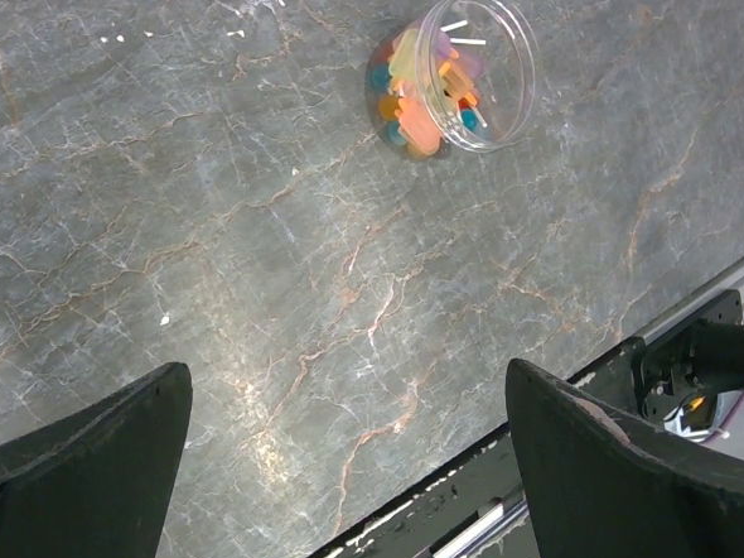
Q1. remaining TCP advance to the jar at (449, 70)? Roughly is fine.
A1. 24 cm

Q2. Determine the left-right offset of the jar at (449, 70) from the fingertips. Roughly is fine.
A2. right by 6 cm

